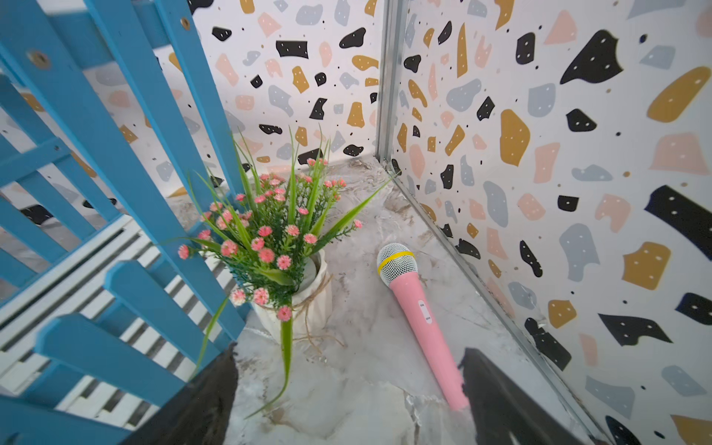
**Tell me how far the end effector's fingertips are from the pink toy microphone seen at <419, 319>. Measure in m.**
0.202

